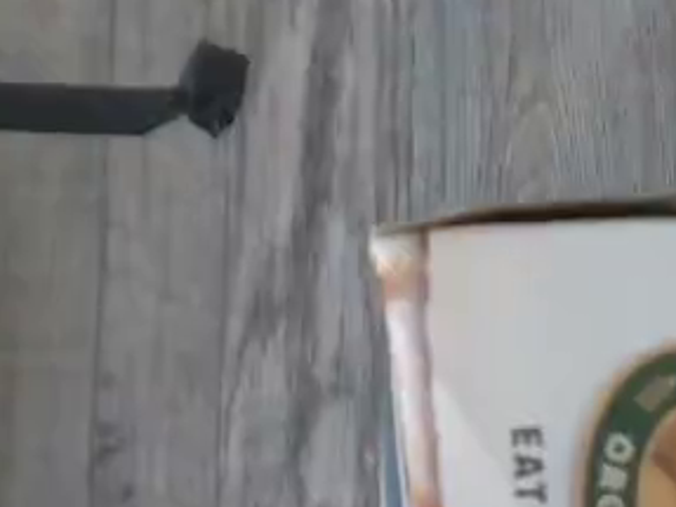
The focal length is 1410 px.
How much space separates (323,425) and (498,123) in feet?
0.435

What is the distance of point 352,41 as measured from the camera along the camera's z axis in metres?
0.548

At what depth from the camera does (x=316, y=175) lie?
54.5 centimetres

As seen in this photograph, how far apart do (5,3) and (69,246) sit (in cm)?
9.9

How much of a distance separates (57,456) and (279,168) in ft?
0.445

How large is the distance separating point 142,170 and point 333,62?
0.084m

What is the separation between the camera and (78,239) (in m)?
0.549

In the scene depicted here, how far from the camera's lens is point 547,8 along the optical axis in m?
0.545

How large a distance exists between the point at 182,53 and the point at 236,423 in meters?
0.144

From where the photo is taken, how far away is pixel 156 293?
0.545 m

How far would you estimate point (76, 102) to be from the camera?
554 mm

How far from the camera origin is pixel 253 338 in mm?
542

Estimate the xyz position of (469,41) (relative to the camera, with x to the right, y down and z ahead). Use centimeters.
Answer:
(5.1, -8.2, 54.6)

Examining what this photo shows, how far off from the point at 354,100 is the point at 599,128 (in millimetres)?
95

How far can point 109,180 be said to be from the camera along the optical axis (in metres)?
0.550

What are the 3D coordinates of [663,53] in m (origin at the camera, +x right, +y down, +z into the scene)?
(0.126, -0.078, 0.542)

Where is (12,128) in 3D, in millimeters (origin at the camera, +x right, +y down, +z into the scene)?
(-125, -48, 555)

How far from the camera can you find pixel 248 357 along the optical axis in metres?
0.541
